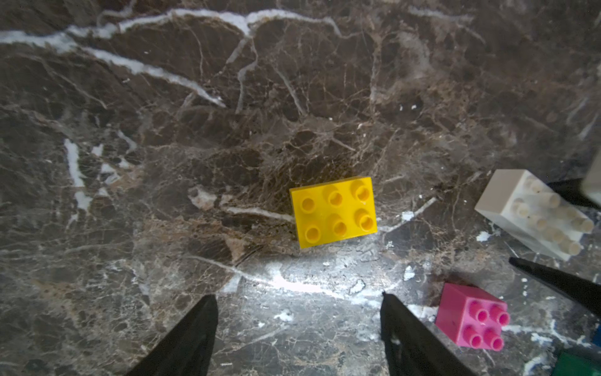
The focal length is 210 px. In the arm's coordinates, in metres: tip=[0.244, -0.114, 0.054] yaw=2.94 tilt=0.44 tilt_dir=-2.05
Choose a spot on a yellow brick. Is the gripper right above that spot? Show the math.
Yellow brick: pixel (333, 211)
Where the gripper would land: (289, 265)
Gap right in the image ≈ 0.024 m
Gap up in the image ≈ 0.037 m
Image right, in the arm's axes = (cos(yaw), sin(yaw)) = (cos(2.94), sin(2.94)) = (-0.980, 0.200)
Image up, in the arm's axes = (-sin(yaw), cos(yaw)) = (-0.200, -0.980)
Move = gap right * image right + gap up * image up = 0.024 * (-0.980, 0.200) + 0.037 * (-0.200, -0.980) = (-0.031, -0.031) m
Target = tip + move = (0.244, -0.114) + (-0.031, -0.031) = (0.213, -0.145) m
Length of the move = sqrt((-0.031)^2 + (-0.031)^2) = 0.044 m
Lined up (within 0.02 m)? 0.044 >= 0.02, so no
